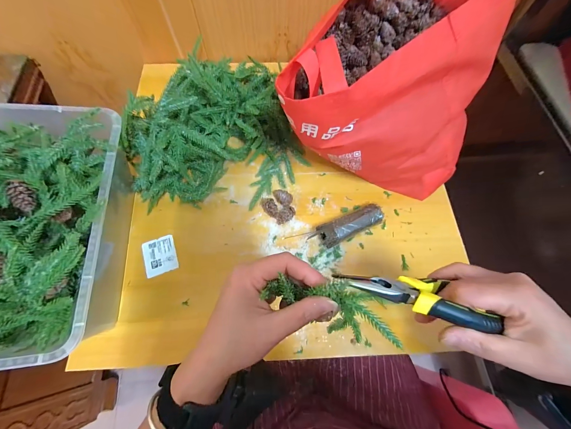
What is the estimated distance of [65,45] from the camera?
0.535m

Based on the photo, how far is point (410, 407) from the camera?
0.374 metres

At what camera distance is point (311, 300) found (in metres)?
0.195

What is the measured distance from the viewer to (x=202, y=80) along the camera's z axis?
40.5cm

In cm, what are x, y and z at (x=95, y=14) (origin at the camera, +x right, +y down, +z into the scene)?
(-36.5, -38.4, 48.7)

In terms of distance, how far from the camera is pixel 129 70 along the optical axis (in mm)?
589

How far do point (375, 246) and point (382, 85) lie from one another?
0.240 meters

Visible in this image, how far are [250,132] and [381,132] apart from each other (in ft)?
0.663

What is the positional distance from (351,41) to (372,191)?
0.829ft

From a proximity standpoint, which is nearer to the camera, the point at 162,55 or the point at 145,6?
the point at 145,6

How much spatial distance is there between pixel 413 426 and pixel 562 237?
17.36 inches

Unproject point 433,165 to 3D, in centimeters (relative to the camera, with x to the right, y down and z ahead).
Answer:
(23.9, -8.0, 41.0)

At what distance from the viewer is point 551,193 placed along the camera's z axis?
493 mm

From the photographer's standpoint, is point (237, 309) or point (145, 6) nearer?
point (237, 309)

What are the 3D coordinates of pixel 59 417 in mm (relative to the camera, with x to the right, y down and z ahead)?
(-497, 447, 558)

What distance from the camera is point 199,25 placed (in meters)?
0.515

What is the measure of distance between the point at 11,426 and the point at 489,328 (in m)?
0.760

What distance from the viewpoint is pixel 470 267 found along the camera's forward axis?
23.9 cm

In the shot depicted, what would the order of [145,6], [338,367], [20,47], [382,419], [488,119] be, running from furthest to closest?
[488,119]
[20,47]
[145,6]
[338,367]
[382,419]

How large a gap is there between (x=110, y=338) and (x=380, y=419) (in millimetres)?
399

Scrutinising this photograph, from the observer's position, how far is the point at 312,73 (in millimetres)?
283

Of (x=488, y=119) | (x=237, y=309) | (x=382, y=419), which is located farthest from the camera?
(x=488, y=119)

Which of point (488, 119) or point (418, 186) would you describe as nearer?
point (418, 186)
